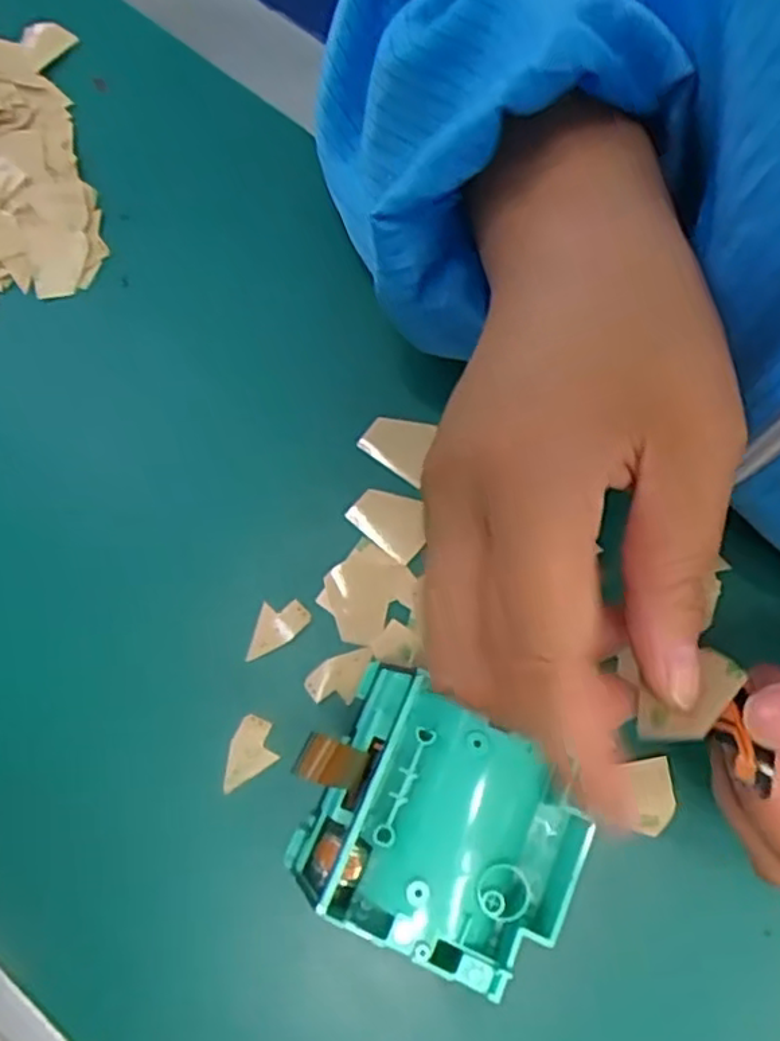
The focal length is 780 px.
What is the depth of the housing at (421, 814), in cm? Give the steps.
Opposite edges: (324, 787), (569, 905)
Physical size ≈ 8.4 cm
Size in the image = √((569 - 324)² + (905 - 787)²) = 272 px
Depth = focal length · physical size / size in the image = 780 · 8.4 / 272 = 24.1 cm
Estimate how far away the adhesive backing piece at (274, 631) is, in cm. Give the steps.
Opposite edges: (245, 660), (302, 604)
Physical size ≈ 2.8 cm
Size in the image = √((302 - 245)² + (660 - 604)²) = 80 px
Depth = focal length · physical size / size in the image = 780 · 2.8 / 80 = 27.3 cm
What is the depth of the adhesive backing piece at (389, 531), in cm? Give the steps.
Opposite edges: (360, 496), (423, 547)
Physical size ≈ 2.9 cm
Size in the image = √((423 - 360)² + (547 - 496)²) = 81 px
Depth = focal length · physical size / size in the image = 780 · 2.9 / 81 = 27.9 cm
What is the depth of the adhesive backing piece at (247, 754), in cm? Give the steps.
Opposite edges: (247, 714), (234, 791)
Physical size ≈ 2.6 cm
Size in the image = √((247 - 234)² + (791 - 714)²) = 78 px
Depth = focal length · physical size / size in the image = 780 · 2.6 / 78 = 26.0 cm
